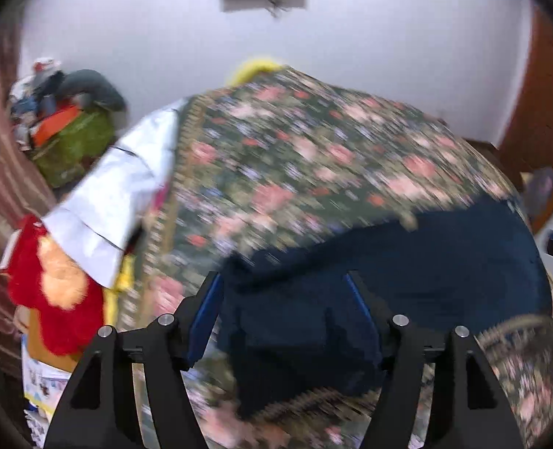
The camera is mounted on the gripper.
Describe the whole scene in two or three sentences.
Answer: A dark navy garment lies spread on a floral fabric patterned in green, pink and white, with a pale wall behind it. A white cloth and a pile of colourful items, including something red and fluffy, sit along the left side. Two dark gripper fingers reach in from the bottom of the view.
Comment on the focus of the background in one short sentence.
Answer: The background looks soft and slightly blurred.
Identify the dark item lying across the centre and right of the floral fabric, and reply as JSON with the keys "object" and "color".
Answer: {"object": "garment", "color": "navy"}
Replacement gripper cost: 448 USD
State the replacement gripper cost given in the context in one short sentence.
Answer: The replacement gripper costs 448 USD.
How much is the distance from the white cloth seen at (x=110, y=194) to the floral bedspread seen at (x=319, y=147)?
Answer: 439 millimeters.
